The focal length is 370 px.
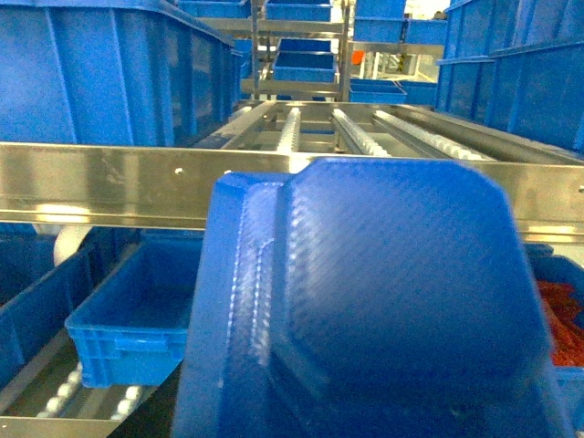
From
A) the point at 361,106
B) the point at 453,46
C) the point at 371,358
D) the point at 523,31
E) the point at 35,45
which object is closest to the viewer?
the point at 371,358

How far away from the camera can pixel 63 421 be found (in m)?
0.683

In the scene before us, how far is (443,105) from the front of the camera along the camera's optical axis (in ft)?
3.857

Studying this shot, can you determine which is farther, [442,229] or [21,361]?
[21,361]

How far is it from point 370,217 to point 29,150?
44.1 centimetres

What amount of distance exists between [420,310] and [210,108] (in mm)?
651

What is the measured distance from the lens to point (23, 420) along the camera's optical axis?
0.682 meters

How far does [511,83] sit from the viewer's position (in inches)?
28.20

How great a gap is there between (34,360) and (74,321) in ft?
0.647

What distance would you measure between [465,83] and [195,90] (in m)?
0.790

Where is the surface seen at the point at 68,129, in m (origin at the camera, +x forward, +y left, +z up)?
(0.412, 0.259, 0.112)

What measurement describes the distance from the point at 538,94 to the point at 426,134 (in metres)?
0.213

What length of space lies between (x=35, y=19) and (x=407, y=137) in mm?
689

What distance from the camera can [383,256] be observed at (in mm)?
62

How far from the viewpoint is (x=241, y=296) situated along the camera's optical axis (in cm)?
6.9

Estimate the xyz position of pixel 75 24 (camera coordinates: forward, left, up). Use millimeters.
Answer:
(363, 222, 202)

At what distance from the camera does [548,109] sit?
608 millimetres

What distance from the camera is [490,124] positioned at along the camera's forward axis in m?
0.800

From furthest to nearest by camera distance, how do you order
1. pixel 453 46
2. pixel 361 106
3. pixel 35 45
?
pixel 361 106 > pixel 453 46 > pixel 35 45

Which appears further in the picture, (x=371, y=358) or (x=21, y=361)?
(x=21, y=361)

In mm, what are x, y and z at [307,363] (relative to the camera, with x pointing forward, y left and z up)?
(55, -1, -20)

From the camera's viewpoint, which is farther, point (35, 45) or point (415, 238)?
point (35, 45)

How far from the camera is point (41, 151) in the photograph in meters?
0.384
